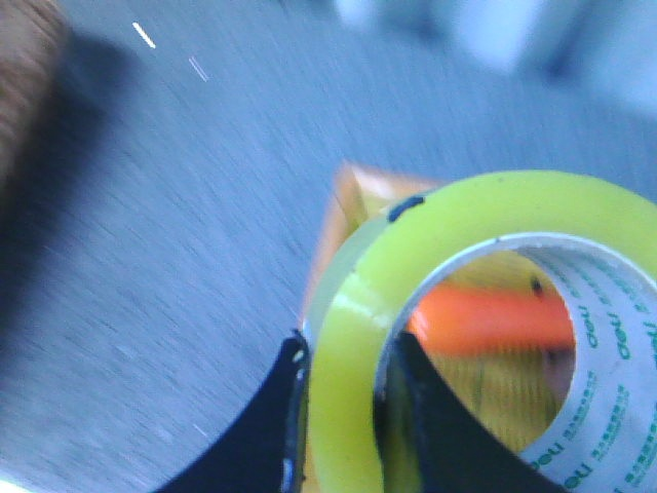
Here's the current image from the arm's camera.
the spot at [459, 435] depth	7 centimetres
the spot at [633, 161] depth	43 centimetres
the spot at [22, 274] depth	36 centimetres
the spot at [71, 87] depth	43 centimetres
